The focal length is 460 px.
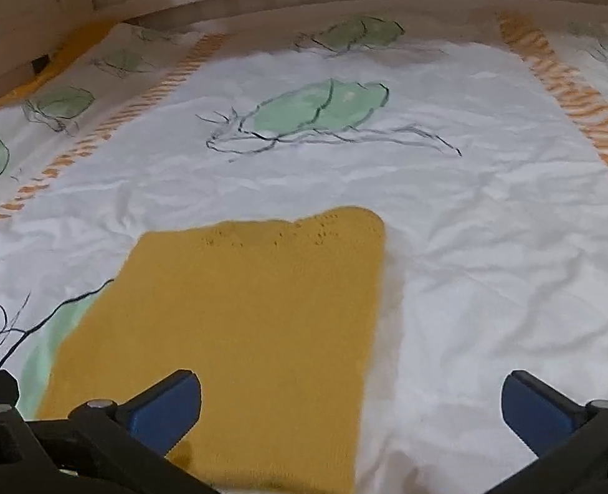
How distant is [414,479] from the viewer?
19.3 centimetres

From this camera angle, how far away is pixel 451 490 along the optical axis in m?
0.18

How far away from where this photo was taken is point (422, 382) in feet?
0.81

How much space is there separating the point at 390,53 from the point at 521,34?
340 mm

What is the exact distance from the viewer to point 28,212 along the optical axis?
1.934 feet

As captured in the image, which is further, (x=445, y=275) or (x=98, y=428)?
(x=445, y=275)

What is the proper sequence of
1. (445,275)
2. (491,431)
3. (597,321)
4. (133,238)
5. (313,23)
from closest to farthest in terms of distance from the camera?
(491,431) → (597,321) → (445,275) → (133,238) → (313,23)

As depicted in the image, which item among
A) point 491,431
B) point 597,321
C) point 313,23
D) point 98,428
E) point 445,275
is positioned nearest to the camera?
point 98,428

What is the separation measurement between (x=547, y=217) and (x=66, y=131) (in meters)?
0.93

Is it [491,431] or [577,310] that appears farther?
[577,310]

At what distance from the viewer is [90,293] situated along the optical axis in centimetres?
38.7

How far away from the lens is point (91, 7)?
141.0 centimetres

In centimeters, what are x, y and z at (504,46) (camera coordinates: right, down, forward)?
(45.1, -47.3, 93.4)

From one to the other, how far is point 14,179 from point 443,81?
79.0 centimetres

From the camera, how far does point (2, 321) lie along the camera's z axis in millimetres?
366

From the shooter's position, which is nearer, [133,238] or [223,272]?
[223,272]

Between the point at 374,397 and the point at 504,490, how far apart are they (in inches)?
7.45

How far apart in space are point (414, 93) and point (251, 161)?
294 mm

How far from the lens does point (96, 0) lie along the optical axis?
141.4 cm

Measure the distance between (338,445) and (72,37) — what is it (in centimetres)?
154.9

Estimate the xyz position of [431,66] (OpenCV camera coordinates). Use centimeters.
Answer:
(23.9, -35.4, 83.0)

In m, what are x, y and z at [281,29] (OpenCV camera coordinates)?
(-0.079, -0.637, 1.260)

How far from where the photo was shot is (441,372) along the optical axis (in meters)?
0.25
